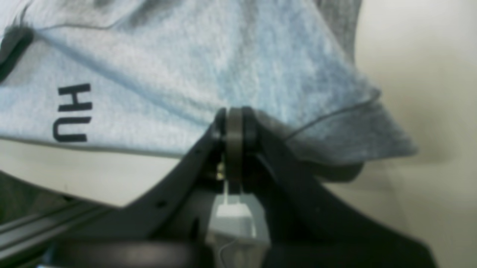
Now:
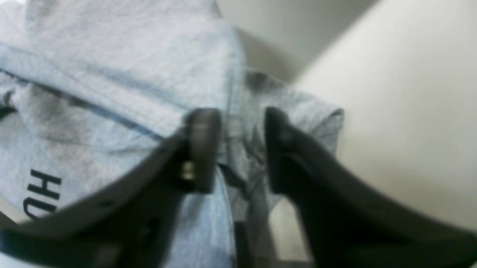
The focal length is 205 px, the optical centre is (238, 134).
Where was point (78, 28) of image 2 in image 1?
out of view
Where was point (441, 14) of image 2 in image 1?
out of view
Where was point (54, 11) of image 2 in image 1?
out of view
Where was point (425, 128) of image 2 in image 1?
out of view
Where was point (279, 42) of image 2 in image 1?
out of view
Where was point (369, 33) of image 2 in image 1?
out of view
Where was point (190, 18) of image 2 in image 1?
out of view
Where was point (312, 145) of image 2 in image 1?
on the gripper
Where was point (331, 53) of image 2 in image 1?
out of view
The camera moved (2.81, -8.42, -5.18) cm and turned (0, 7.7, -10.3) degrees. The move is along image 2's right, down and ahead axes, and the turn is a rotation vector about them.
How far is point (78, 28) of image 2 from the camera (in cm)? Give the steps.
In image 1: out of view, so can't triangulate
Depth by eye ~ 14.4 cm
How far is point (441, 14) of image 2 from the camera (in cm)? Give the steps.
In image 1: out of view, so can't triangulate
Depth by eye ~ 11.8 cm
